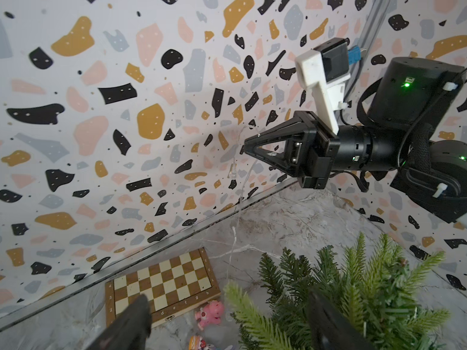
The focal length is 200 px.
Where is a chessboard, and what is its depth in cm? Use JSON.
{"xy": [178, 284], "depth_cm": 47.3}
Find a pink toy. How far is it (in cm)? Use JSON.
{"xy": [208, 315], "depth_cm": 43.9}
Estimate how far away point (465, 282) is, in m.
0.576
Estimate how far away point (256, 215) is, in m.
0.667
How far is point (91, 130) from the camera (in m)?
0.328
